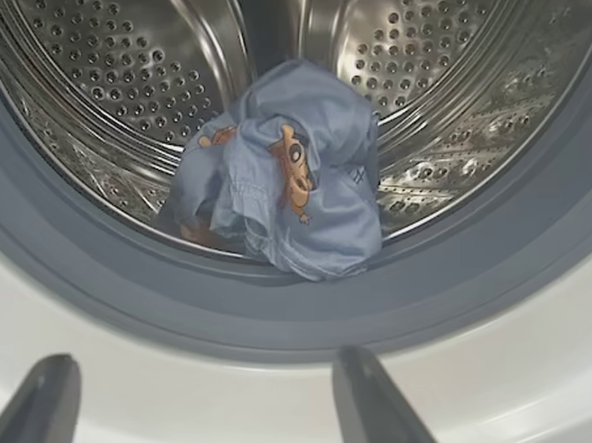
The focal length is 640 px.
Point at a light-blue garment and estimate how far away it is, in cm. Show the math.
Position in the image: (279, 171)
Opposite edges: (261, 257), (326, 70)
Span in pixels = √((326 − 261)² + (257 − 70)²) = 198 px
Physical span ≈ 10.1 cm
Distance from the camera = focal length × physical span / span in pixels = 640 × 10.1 / 198 = 32.6 cm
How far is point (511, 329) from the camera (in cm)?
30.3
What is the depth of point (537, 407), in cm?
32.2
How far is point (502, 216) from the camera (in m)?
0.295
